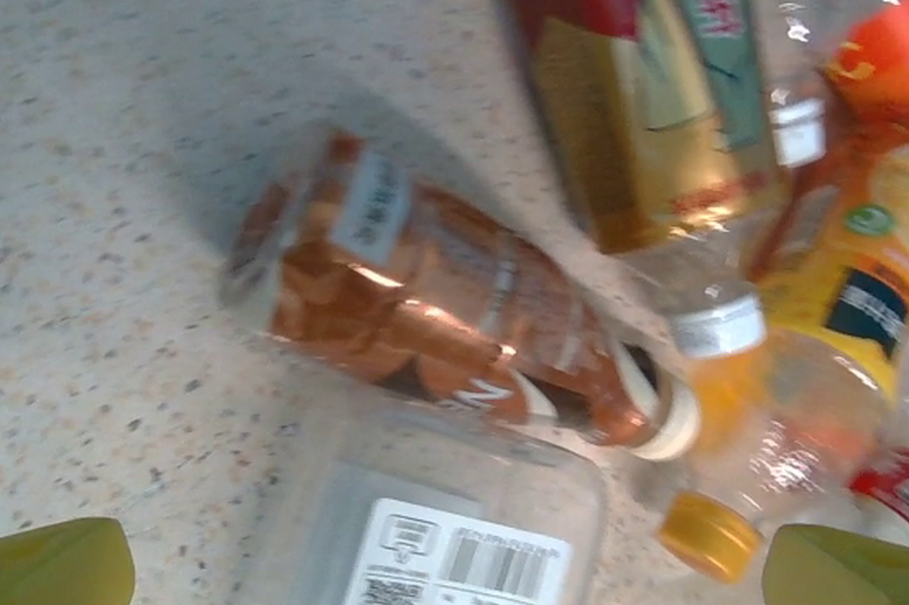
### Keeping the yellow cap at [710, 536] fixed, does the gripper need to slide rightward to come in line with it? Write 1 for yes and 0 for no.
1

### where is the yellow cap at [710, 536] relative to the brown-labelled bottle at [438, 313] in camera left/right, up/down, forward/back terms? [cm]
9.0 cm to the right / 7.3 cm down / 5.8 cm forward

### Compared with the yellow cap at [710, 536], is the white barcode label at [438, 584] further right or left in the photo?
left

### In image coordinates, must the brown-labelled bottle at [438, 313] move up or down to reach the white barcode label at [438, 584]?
down

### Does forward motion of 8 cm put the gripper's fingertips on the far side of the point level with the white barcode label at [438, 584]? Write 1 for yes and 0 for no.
1

